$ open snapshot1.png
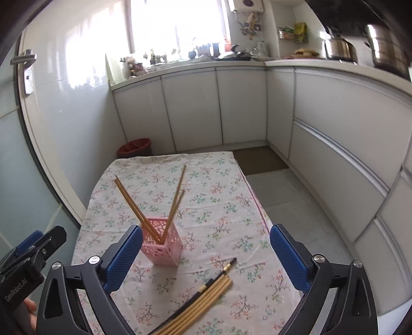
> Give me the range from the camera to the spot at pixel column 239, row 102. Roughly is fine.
1079 millimeters.
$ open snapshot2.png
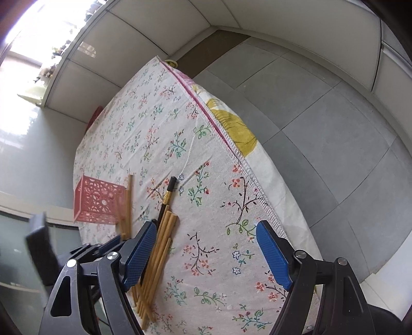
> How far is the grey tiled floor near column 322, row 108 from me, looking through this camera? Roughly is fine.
379 millimeters.
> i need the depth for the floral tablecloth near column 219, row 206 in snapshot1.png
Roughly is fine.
460 millimeters.
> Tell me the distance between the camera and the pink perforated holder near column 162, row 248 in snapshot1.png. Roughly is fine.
264 millimeters.
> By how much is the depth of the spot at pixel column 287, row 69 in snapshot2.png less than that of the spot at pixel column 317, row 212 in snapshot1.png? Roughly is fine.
254 millimeters.
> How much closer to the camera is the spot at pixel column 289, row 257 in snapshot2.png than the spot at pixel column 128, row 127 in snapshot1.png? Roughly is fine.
1021 millimeters.
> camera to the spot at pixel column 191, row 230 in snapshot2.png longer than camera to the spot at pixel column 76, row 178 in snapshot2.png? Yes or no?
No.
